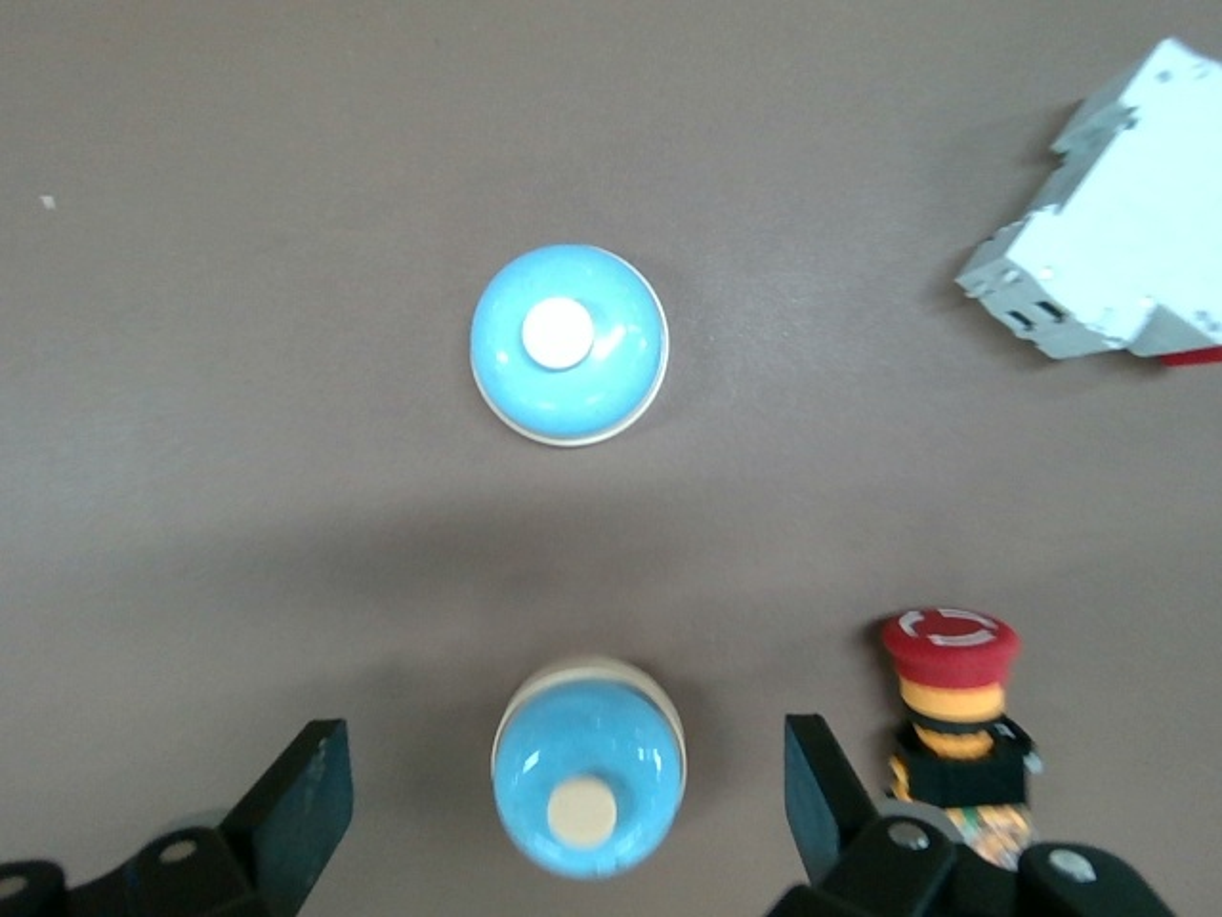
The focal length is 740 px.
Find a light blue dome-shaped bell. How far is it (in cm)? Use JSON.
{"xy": [569, 342], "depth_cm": 20.5}
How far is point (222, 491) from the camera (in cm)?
25.0
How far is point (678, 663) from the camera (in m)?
0.249
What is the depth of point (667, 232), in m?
0.243
